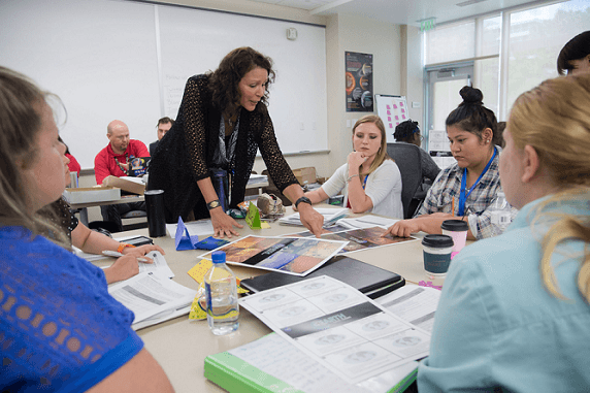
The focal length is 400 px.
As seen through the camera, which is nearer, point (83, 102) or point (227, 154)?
point (227, 154)

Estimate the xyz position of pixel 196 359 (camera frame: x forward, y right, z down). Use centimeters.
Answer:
(77, -19, 31)

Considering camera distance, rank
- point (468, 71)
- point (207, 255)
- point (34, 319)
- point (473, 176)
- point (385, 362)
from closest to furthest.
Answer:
point (34, 319) → point (385, 362) → point (207, 255) → point (473, 176) → point (468, 71)

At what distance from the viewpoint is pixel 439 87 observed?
6612 millimetres

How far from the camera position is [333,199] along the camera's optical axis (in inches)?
110

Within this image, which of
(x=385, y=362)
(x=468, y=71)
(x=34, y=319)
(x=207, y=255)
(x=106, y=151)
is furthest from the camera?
(x=468, y=71)

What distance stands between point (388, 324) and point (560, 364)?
34cm

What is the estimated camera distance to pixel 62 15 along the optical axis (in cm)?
384

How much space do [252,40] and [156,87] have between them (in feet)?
4.59

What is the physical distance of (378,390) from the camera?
0.62 meters

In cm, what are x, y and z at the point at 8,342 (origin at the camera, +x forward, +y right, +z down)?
(47, -33, 17)

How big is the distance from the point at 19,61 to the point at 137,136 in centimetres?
122

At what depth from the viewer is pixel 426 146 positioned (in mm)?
7020

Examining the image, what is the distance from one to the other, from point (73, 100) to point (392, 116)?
14.2 ft

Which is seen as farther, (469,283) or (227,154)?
(227,154)

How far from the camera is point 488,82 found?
6.05m

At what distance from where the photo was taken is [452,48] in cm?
638

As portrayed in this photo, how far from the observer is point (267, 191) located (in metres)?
4.62

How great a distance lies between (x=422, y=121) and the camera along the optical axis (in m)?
6.77

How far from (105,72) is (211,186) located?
3056 mm

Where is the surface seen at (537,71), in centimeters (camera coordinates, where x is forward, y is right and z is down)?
(546, 331, -170)

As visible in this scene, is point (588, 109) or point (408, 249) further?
point (408, 249)

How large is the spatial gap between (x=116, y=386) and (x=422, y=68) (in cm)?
696
